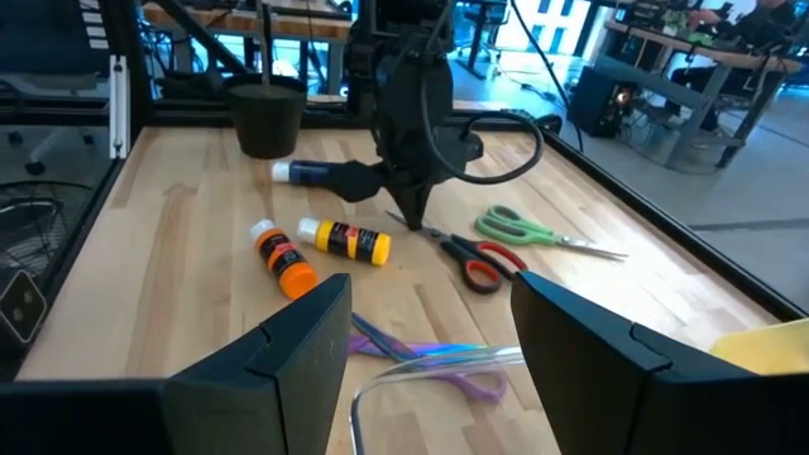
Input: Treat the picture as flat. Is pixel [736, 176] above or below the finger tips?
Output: above
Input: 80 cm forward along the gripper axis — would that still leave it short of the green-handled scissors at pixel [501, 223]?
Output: no
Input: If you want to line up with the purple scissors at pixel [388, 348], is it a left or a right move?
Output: left
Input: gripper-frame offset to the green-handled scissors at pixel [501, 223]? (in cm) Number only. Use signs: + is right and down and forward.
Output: (11.4, 13.1, 40.9)
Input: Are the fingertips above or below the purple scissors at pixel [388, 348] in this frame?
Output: above
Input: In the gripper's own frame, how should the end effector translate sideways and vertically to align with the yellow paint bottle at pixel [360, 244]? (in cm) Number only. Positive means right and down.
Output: (-5.6, 11.5)
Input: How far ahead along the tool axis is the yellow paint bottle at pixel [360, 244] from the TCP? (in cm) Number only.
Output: 30.2
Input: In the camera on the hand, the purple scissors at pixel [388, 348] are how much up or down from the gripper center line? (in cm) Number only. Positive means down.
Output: 16.7
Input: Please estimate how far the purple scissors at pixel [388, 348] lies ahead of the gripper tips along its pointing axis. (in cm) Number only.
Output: 19.9
